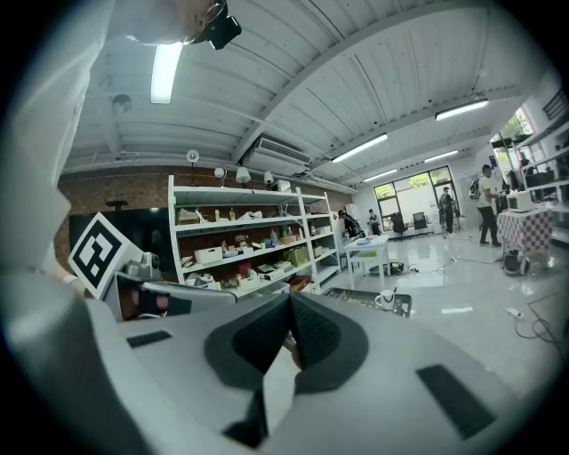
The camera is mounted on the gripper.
Comparing how far the mug near (385, 300) and the spot at pixel (260, 185) are from the camera, the farther is the spot at pixel (260, 185).
In camera coordinates, the table near (361, 300) has a depth of 0.75 m.
Of the spot at pixel (213, 169) and the spot at pixel (398, 176), the more distant from the viewpoint is the spot at pixel (398, 176).
Measured from the camera, the spot at pixel (164, 202) is 1.46 m away.
The z-distance from the camera to the spot at pixel (292, 201) is 2.89 m.
The estimated depth of the spot at pixel (324, 142) from the camera is 2.51 m.
